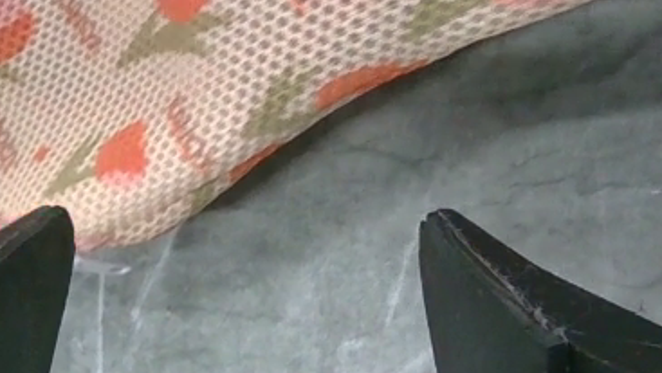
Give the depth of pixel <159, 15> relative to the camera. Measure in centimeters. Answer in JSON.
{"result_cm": 18.9}
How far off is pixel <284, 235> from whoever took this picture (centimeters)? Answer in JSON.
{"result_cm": 22.1}
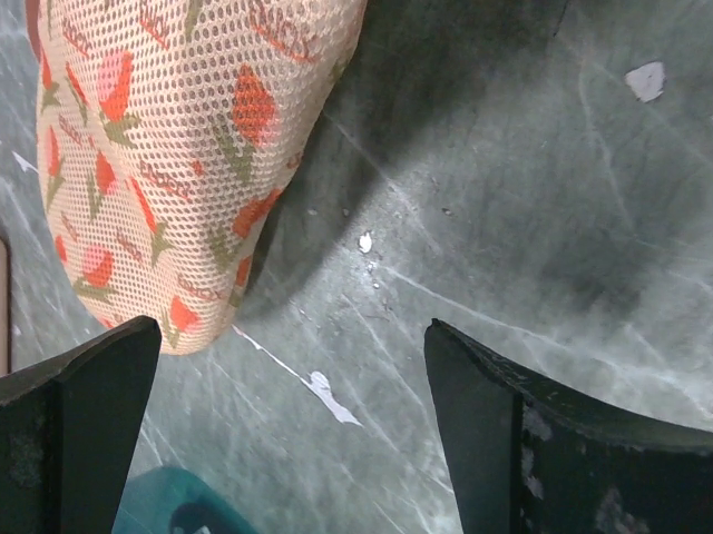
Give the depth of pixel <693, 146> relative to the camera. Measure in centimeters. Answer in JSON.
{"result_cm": 14.1}
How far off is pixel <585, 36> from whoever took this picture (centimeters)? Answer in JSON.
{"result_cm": 14.6}
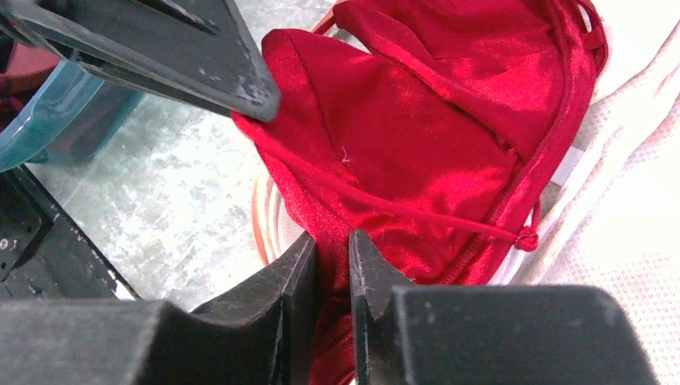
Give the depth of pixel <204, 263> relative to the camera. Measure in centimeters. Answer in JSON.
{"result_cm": 29.2}
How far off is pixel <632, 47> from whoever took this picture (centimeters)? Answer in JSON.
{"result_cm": 20.4}
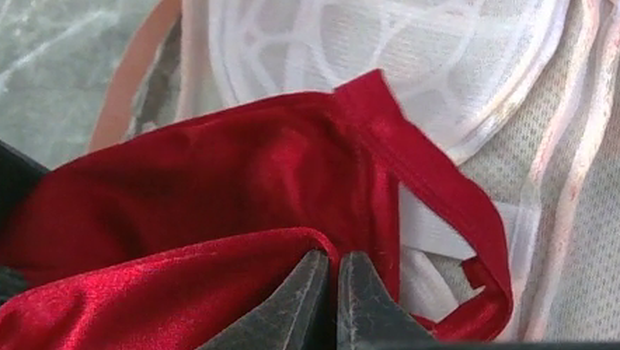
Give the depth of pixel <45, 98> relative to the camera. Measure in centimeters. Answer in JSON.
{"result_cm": 35.0}
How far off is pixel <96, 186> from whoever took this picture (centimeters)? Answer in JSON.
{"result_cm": 20.9}
